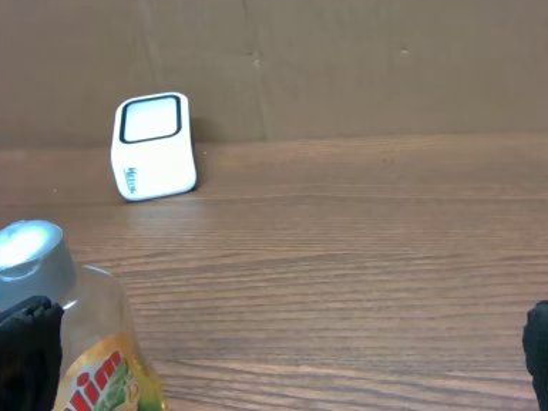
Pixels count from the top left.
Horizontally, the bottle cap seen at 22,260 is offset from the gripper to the left.
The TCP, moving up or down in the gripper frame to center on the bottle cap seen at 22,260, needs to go 0.043 meters down.
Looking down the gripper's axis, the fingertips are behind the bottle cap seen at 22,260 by 0.075 meters.
